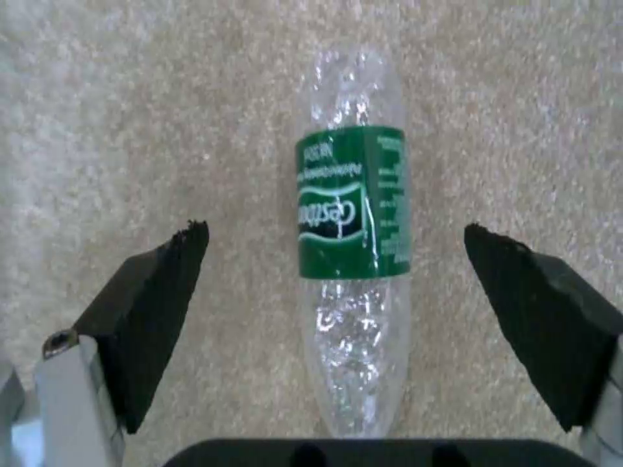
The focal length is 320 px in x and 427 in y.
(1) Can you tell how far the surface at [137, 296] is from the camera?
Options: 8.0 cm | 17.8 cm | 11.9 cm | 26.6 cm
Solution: 8.0 cm
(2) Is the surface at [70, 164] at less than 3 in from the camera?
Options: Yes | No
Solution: No
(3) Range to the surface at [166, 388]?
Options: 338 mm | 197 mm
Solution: 197 mm
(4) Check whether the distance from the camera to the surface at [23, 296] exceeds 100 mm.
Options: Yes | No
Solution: Yes
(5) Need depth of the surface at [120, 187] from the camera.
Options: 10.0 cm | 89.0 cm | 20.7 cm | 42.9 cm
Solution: 20.7 cm
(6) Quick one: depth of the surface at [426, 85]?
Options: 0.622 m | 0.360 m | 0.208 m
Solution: 0.208 m
